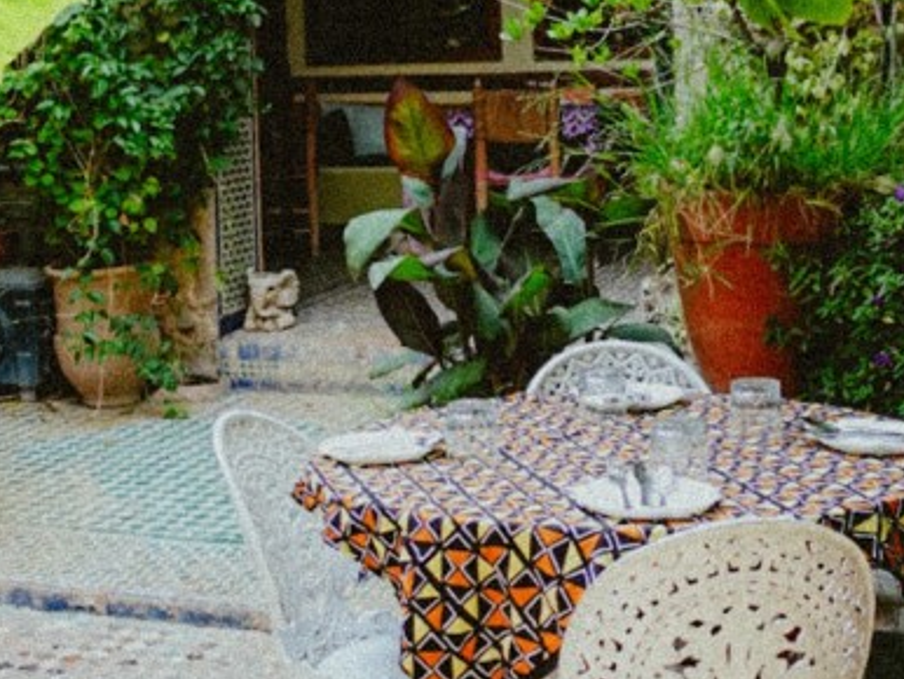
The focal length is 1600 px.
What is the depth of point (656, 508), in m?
2.797
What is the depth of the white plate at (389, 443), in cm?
316.5
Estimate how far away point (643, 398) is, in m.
3.494
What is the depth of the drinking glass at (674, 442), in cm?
293.2
